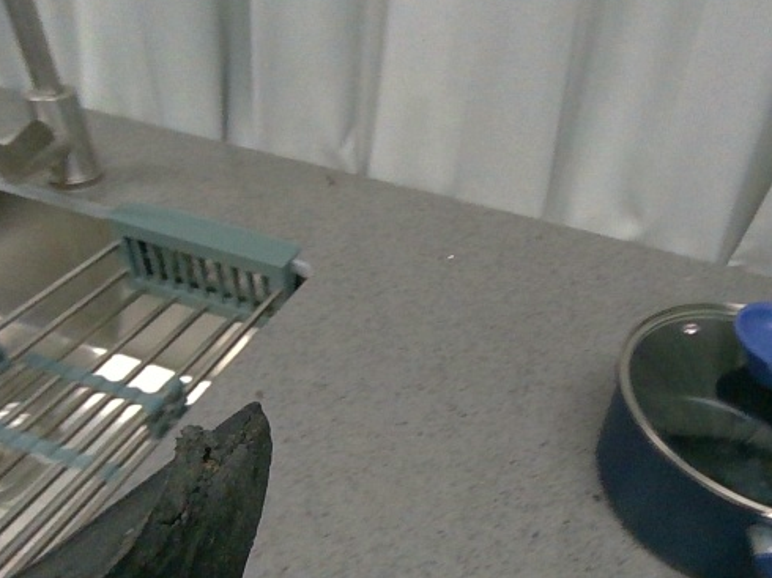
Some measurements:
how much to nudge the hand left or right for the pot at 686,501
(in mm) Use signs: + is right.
104
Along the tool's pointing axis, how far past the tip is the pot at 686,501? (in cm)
15.8
